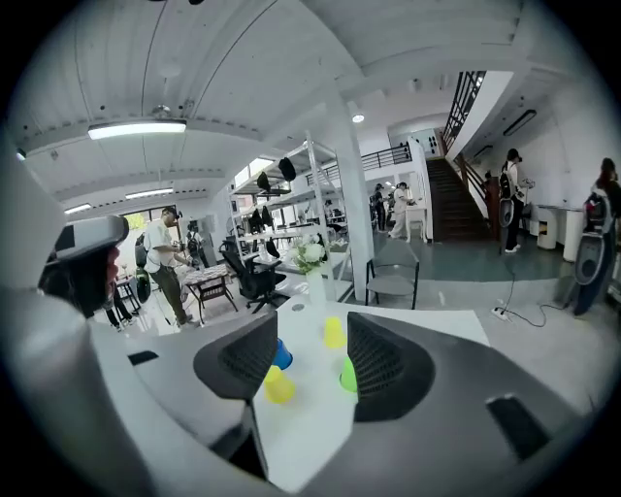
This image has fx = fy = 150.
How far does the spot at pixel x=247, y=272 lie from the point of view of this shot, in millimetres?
1545 millimetres
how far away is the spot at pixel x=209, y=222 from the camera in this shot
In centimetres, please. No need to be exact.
437 centimetres
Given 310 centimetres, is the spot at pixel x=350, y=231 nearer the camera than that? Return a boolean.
True
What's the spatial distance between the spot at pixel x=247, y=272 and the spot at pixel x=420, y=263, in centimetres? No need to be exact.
235 centimetres
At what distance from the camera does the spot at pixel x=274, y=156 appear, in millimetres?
5838 millimetres
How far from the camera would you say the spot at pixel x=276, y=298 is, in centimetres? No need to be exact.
207 centimetres
